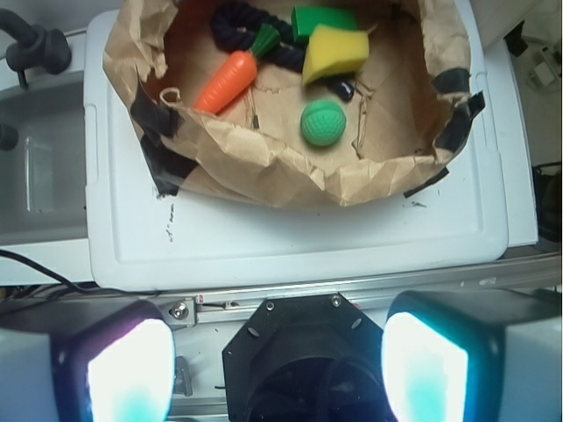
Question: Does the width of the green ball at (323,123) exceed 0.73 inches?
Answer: yes

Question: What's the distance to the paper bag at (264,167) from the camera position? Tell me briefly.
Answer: Relative to the camera, the paper bag at (264,167) sits at a depth of 6.6 inches.

